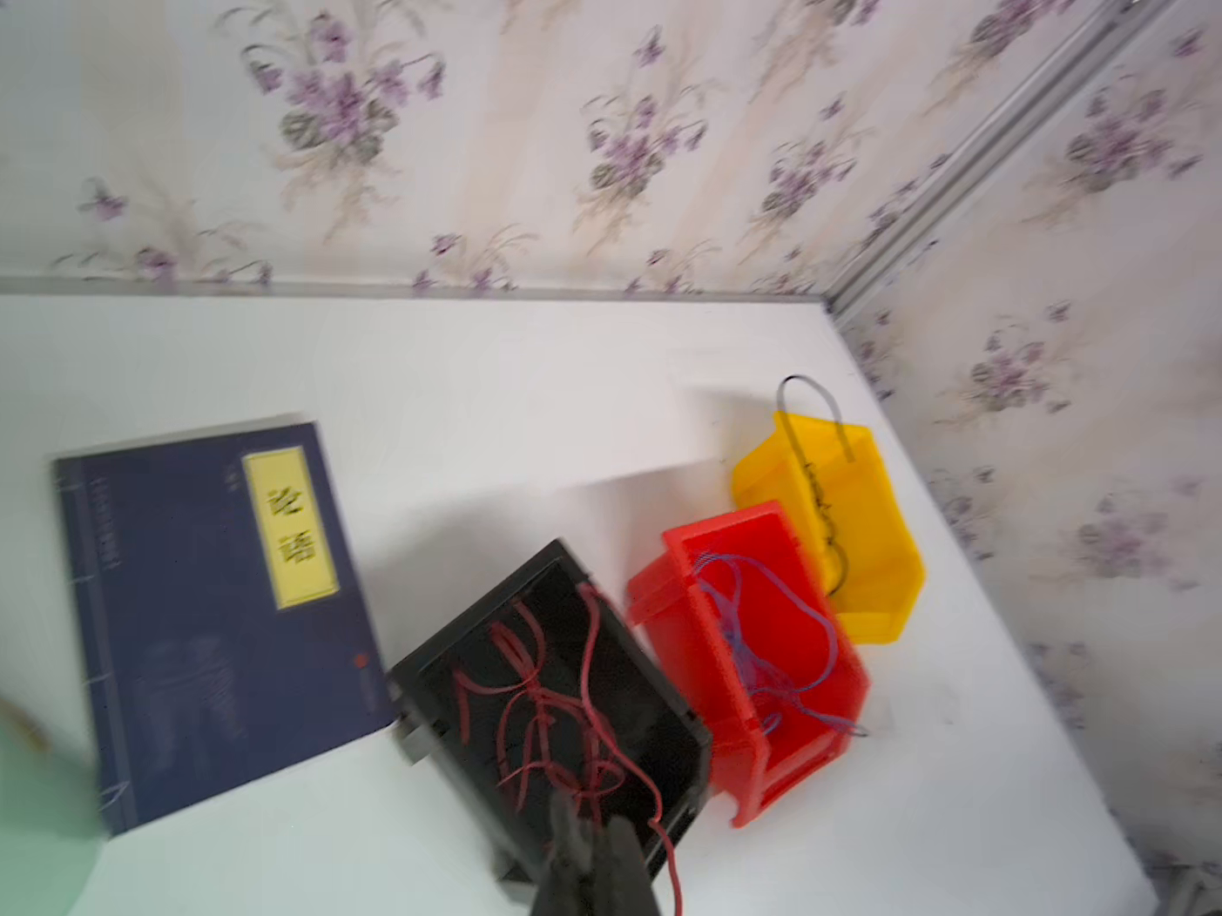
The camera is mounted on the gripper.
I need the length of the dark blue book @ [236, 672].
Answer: Looks like 182 mm.
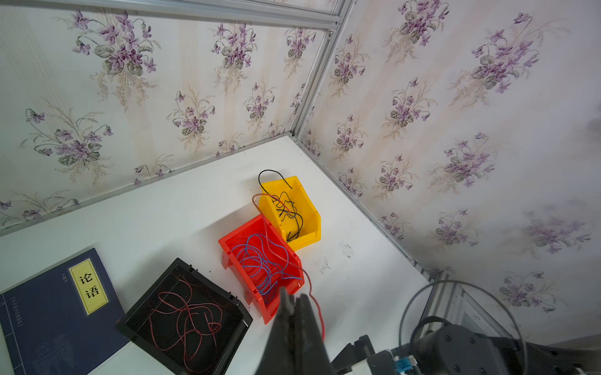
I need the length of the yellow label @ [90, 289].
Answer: Looks like 89 mm.
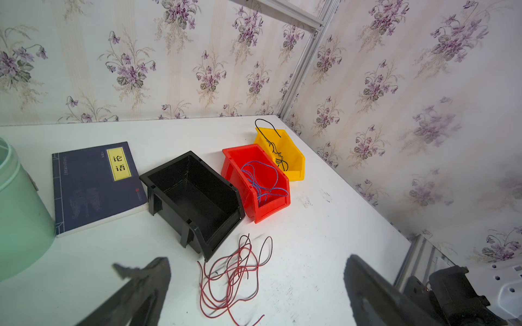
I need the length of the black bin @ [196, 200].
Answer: Looks like 186 mm.
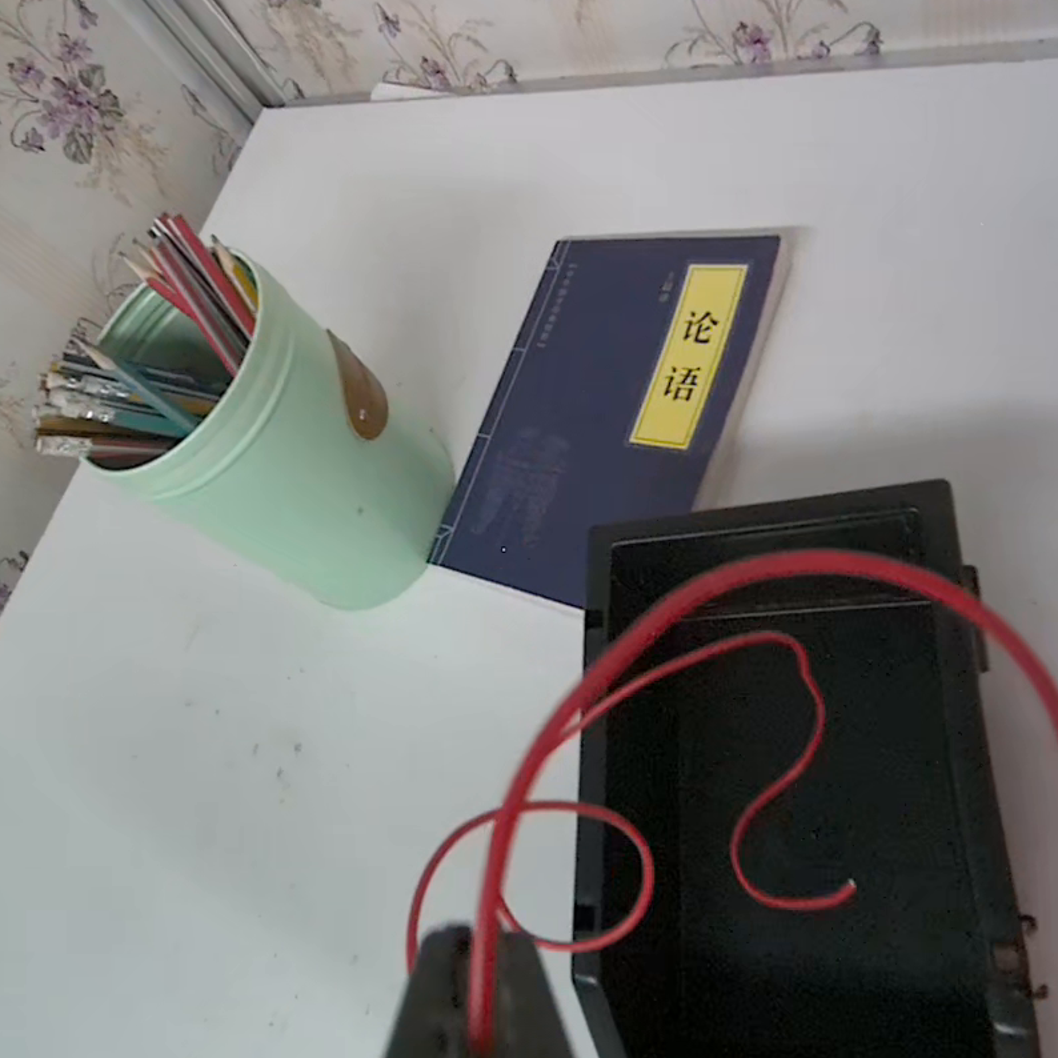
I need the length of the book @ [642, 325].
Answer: Looks like 184 mm.
